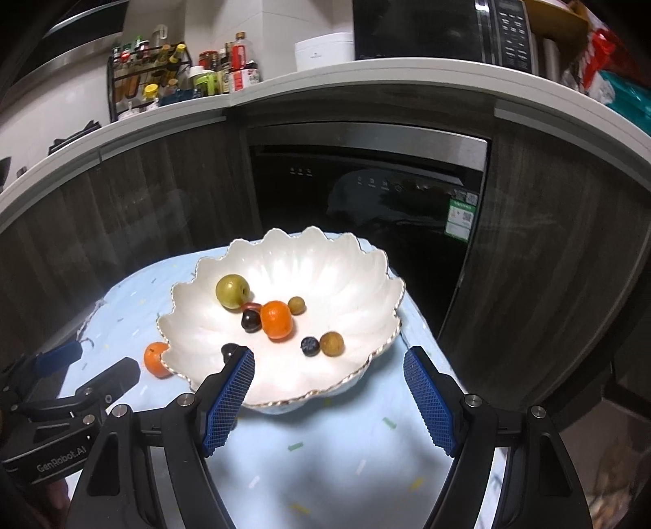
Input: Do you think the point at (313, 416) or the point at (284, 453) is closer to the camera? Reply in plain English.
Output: The point at (284, 453) is nearer.
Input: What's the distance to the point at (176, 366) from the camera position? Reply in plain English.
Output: Roughly 20.5 centimetres from the viewpoint.
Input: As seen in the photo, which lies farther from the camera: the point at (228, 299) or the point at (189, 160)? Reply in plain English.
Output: I think the point at (189, 160).
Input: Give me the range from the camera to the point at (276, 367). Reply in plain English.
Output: It's 26.1 centimetres away.
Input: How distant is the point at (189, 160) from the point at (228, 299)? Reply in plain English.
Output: About 46.2 centimetres.
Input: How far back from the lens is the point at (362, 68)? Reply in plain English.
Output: Around 28.7 centimetres.
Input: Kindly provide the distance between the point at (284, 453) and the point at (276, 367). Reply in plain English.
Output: Best guess: 9.8 centimetres.
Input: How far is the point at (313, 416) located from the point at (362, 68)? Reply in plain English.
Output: About 48.0 centimetres apart.
